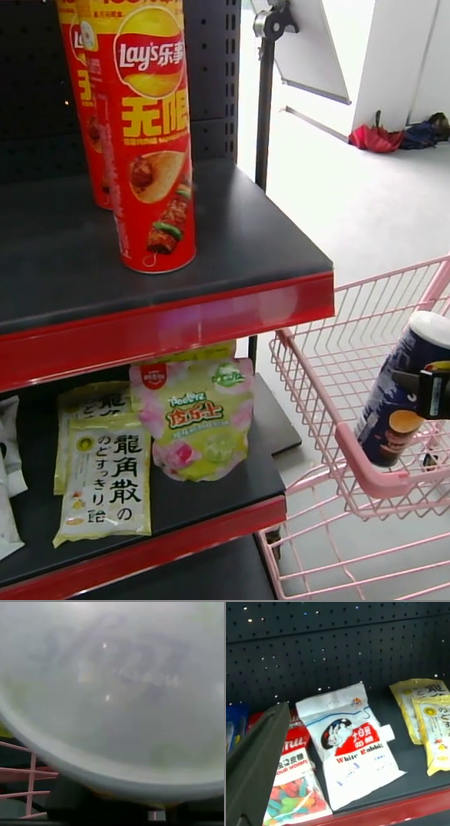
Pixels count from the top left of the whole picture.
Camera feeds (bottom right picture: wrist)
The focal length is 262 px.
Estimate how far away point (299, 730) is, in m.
0.497
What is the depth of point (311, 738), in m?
0.492
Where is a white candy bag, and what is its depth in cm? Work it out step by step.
Location: (350, 748)
Opposite edges: (318, 756), (392, 730)
Apparent size = sqrt((392 - 318)^2 + (756 - 730)^2) = 78 px
Real size ≈ 14.8 cm
Distance from the camera = focal length * real size / apparent size = 262 * 14.8 / 78 = 49.7 cm
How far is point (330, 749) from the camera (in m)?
0.464
